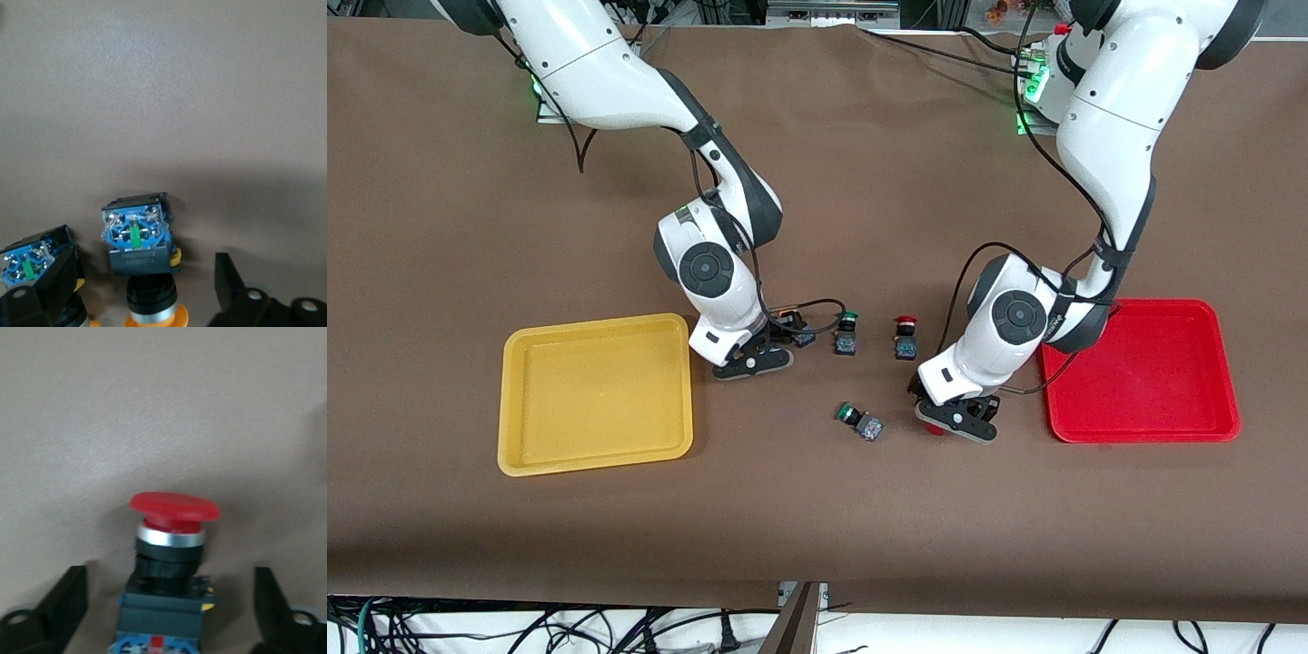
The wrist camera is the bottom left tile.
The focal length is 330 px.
Operator: Is the red button @ (173, 556) at a distance of less than 0.077 meters from the tips of the gripper fingers?
Robot: Yes.
